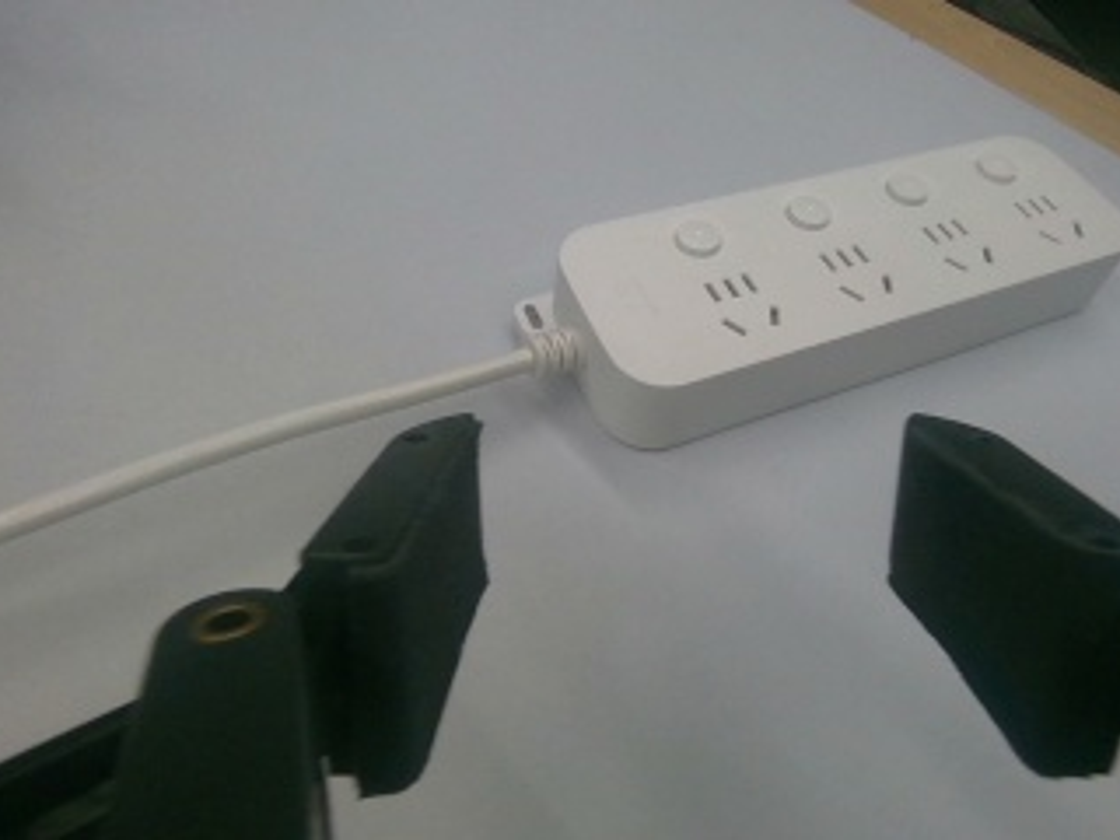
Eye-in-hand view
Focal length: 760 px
Query: Could you tell me whether the power strip at x=743, y=302 would fit into a gap 5 centimetres wide? Return a boolean.
Result: false
Query: What's the z-distance of the power strip at x=743, y=302 from the camera? A rough figure will do.
Result: 22 centimetres
Query: Calculate the distance from the round button at x=810, y=215 to the power strip at x=743, y=302. A rough figure will do.
Result: 5 centimetres
